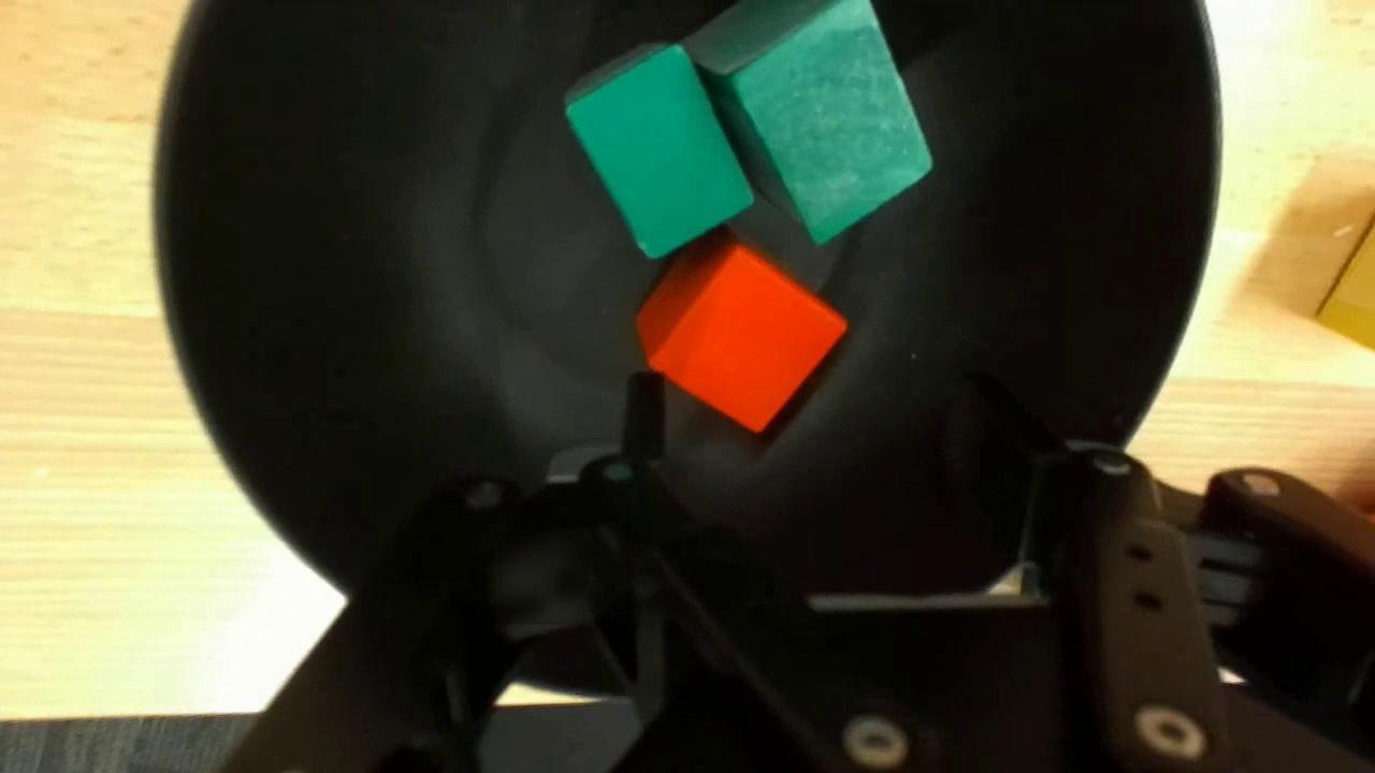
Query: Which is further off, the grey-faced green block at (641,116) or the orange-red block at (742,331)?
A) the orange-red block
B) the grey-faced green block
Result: A
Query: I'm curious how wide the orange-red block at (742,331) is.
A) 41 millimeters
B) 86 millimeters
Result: A
